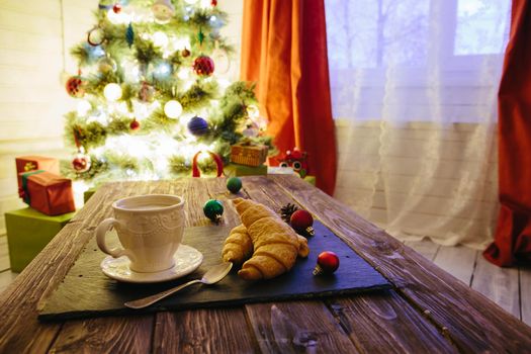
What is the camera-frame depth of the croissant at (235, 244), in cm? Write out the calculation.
Edges: (238, 225), (238, 263)
True span parallel to the image plane ≈ 6.0 cm
Span in pixels = 263 − 225 = 38 px
Focal length ≈ 420 px
Distance from the camera = focal length × true span ÷ span in pixels = 420 × 6.0 ÷ 38 = 66.3 cm
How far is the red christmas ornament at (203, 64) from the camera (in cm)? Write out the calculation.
Edges: (192, 66), (214, 66)
True span parallel to the image plane ≈ 11.6 cm
Span in pixels = 214 − 192 = 22 px
Distance from the camera = focal length × true span ÷ span in pixels = 420 × 11.6 ÷ 22 = 221.5 cm
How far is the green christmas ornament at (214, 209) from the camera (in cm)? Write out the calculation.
Edges: (213, 199), (213, 222)
True span parallel to the image plane ≈ 5.0 cm
Span in pixels = 222 − 199 = 23 px
Distance from the camera = focal length × true span ÷ span in pixels = 420 × 5.0 ÷ 23 = 91.3 cm
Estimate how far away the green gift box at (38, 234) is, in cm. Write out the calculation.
Edges: (72, 213), (15, 273)
True span parallel to the image plane ≈ 38.2 cm
Span in pixels = √((72 − 15)² + (273 − 213)²) = 83 px
Distance from the camera = focal length × true span ÷ span in pixels = 420 × 38.2 ÷ 83 = 193.3 cm
